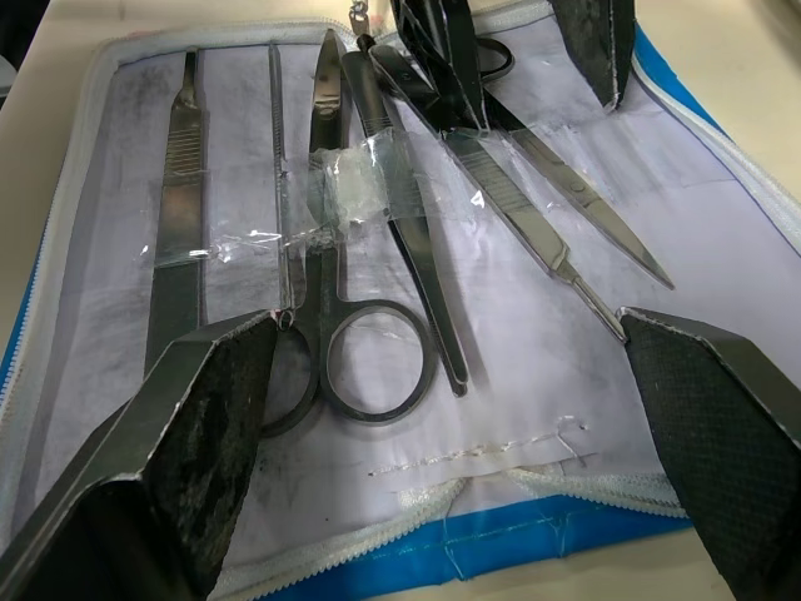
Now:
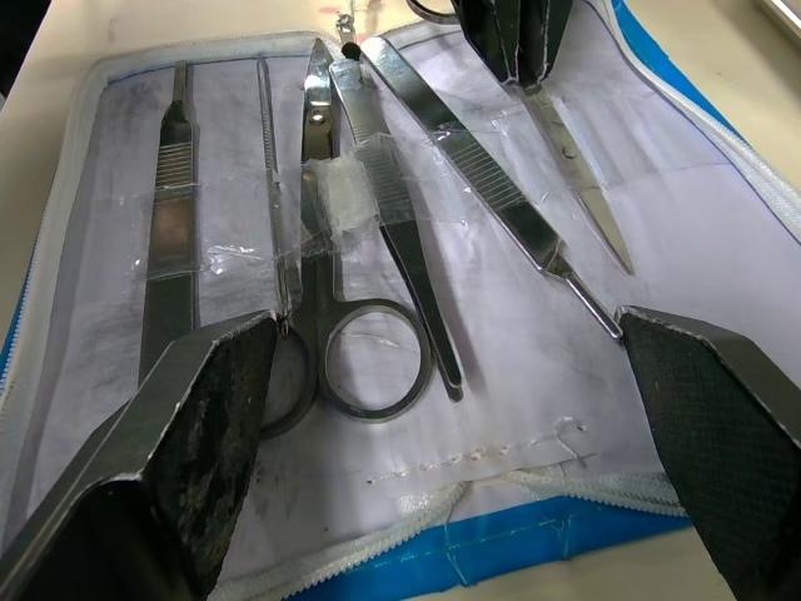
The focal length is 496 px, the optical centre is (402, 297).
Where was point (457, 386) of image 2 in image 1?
[462, 382]
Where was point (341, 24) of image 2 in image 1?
[354, 11]
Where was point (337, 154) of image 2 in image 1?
[346, 145]
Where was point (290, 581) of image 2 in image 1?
[291, 570]
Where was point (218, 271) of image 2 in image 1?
[225, 259]
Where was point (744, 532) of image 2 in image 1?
on the gripper
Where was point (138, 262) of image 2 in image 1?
[146, 248]
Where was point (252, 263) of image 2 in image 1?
[259, 252]
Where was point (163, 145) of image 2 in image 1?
[172, 131]
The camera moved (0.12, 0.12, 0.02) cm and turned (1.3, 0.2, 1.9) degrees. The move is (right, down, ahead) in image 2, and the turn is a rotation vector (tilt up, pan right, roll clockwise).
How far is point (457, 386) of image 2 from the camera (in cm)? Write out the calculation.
Match in image 1: (462, 382)
Lens distortion: small
Corrected for the turn = (462, 382) rotated by (-1.3, -0.2, -1.9) degrees = (463, 392)
Disparity in x = 463 - 457 = 6 px, too small to triangulate
Estimated depth ≈ 9.6 cm
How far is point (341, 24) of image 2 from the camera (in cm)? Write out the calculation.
Match in image 1: (354, 11)
Lens distortion: small
Corrected for the turn = (354, 11) rotated by (-1.3, -0.2, -1.9) degrees = (344, 27)
Disparity in x = 344 - 341 = 3 px, too small to triangulate
Estimated depth ≈ 16.7 cm
